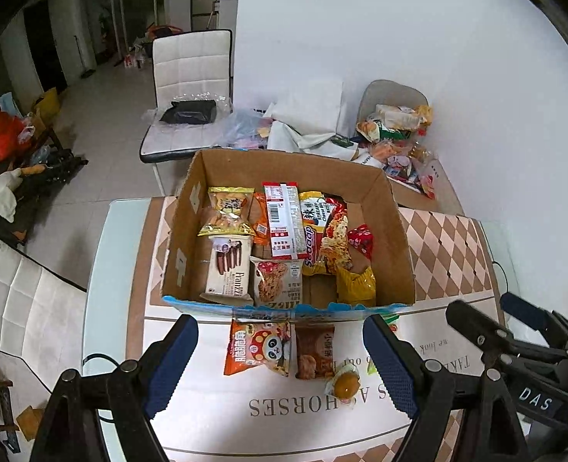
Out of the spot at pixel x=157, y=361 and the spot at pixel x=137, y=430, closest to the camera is the spot at pixel x=137, y=430.
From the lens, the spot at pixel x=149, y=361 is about 70 mm away.
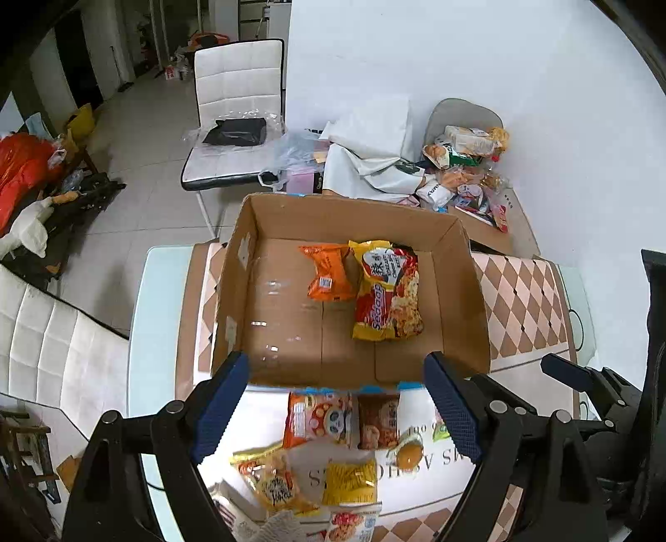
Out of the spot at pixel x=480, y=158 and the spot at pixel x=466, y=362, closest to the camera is the spot at pixel x=466, y=362.
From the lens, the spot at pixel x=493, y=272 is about 472 mm away.
